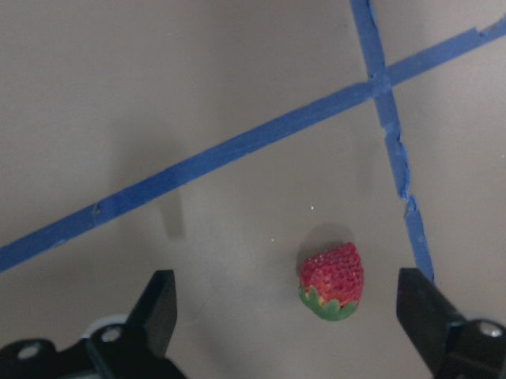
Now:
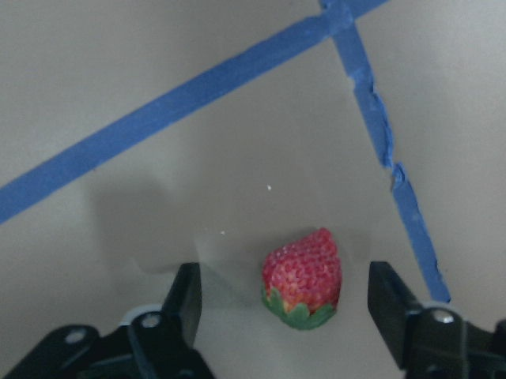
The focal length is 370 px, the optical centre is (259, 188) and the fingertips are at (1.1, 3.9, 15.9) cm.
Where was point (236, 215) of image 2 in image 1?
[284, 228]
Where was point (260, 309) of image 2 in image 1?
[296, 302]
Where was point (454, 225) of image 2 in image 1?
[450, 248]
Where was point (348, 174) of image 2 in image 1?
[373, 201]
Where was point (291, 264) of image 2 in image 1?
[327, 269]
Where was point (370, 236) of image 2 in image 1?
[384, 251]
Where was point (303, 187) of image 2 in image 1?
[338, 209]
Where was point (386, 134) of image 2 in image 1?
[405, 173]
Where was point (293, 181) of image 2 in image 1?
[330, 204]
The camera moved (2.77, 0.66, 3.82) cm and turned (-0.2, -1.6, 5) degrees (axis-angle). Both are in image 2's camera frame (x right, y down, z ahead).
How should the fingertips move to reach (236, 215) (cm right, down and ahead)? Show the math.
Match in image 1: (284, 228)
Lens distortion: small
With the camera's turn undone = (284, 228) rotated by (0.2, 1.6, -5) degrees = (298, 224)
Parallax in x = 298 - 236 = 62 px
Pixels from centre = 298 - 259 = 39 px
Depth = (focal length × move right - pixels from centre × move ahead) / parallax = (370 × 2.77 - 39 × 3.82) / 62 = (1024.9 - 148.98) / 62 = 875.92 / 62 = 14.1 cm
Right of the camera = (x - centre x) × depth / focal length = (236 - 259) × 14.1 / 370 = -0.9 cm
Down from the camera = (y - centre y) × depth / focal length = (215 - 188) × 14.1 / 370 = 1.0 cm
From the fingertips = (right, down, depth) - fingertips = (-0.9, 1.0, 14.1) - (1.1, 3.9, 15.9) = (-2.0, -2.9, -1.8) cm
Is that point where the fingertips would close? no
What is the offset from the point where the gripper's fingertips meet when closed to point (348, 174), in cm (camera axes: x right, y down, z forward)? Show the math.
Match in image 1: (373, 201)
Lens distortion: small
With the camera's turn undone = (373, 201) rotated by (0.2, 1.6, -5) degrees = (385, 189)
Parallax in x = 385 - 348 = 37 px
Pixels from centre = 385 - 259 = 126 px
Depth = (focal length × move right - pixels from centre × move ahead) / parallax = (370 × 2.77 - 126 × 3.82) / 37 = (1024.9 - 481.32) / 37 = 543.58 / 37 = 14.7 cm
Right of the camera = (x - centre x) × depth / focal length = (348 - 259) × 14.7 / 370 = 3.5 cm
Down from the camera = (y - centre y) × depth / focal length = (174 - 188) × 14.7 / 370 = -0.6 cm
From the fingertips = (right, down, depth) - fingertips = (3.5, -0.6, 14.7) - (1.1, 3.9, 15.9) = (2.4, -4.5, -1.2) cm
Is that point where the fingertips would close? no
